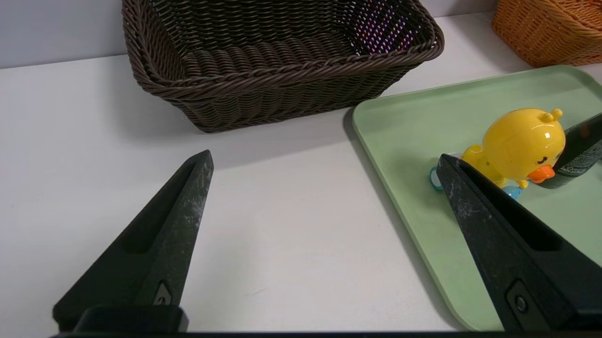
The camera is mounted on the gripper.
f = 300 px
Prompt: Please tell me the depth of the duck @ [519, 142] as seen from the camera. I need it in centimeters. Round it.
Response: 23 cm.

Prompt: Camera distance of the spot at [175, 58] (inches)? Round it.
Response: 14 in.

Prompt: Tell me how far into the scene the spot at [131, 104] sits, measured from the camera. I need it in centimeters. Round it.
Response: 36 cm.

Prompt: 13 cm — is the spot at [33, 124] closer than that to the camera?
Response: No.

